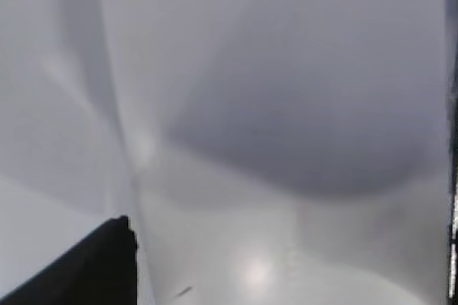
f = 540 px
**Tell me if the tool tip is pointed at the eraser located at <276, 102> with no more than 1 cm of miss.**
no

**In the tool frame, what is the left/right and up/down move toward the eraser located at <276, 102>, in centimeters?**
left by 0.4 cm, up by 2.5 cm

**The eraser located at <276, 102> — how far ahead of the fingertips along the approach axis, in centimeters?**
2.7 cm

